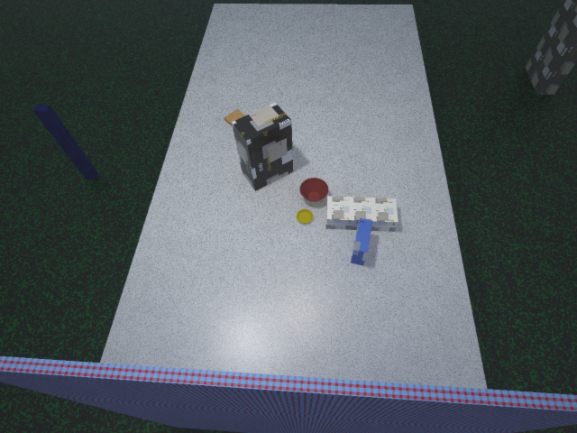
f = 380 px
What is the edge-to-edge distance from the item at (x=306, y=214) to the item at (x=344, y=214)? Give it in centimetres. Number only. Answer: 3.9
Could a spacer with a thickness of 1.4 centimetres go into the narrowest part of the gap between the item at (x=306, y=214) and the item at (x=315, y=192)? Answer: Yes
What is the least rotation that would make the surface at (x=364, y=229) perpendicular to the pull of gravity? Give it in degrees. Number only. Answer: 0
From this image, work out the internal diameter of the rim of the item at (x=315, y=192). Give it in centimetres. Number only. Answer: 8.6
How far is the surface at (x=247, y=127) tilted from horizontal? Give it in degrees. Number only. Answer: 0
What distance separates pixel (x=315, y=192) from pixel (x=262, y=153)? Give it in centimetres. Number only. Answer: 21.6
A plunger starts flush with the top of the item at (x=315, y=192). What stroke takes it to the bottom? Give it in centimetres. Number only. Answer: 3.9
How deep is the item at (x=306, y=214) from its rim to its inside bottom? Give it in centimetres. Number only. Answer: 0.6
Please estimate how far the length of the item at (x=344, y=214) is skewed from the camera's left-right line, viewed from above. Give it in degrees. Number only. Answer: 4
